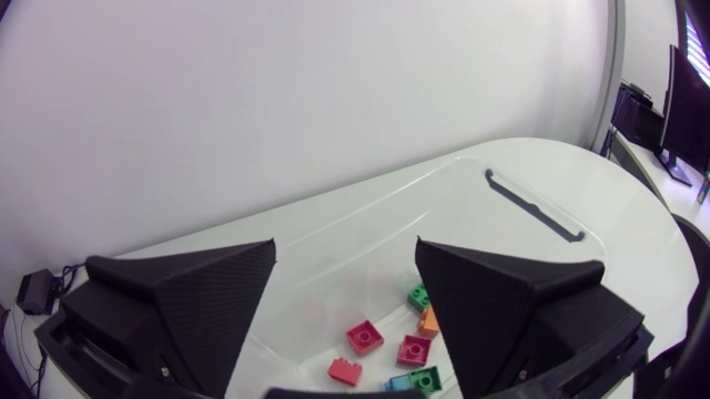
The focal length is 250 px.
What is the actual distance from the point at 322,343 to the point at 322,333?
0.89 inches

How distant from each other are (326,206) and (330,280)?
262mm

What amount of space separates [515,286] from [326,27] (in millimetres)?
393

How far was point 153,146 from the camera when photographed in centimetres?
31.9

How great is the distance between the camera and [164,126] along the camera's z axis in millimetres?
313

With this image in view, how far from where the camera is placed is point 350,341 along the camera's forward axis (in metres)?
0.240

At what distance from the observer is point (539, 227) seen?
7.08 inches

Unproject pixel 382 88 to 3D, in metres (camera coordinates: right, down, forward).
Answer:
(0.067, -0.166, 0.426)

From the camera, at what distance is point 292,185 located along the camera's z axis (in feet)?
1.525

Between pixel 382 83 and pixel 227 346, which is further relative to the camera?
pixel 382 83

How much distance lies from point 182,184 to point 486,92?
27.29 inches

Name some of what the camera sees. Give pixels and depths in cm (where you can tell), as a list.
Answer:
- clear container (466,182)
- red brick (345,371): 20.3 cm
- dark handle (533,207): 18.5 cm
- blue brick (401,384): 18.8 cm
- orange brick (428,321): 23.7 cm

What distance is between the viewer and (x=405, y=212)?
215 millimetres

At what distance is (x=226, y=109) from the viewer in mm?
345

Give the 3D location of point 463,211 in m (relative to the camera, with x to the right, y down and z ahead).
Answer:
(0.132, 0.034, 0.256)

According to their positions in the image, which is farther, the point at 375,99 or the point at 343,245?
the point at 375,99

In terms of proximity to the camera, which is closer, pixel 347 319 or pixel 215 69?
pixel 347 319

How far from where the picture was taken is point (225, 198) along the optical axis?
42.4 centimetres
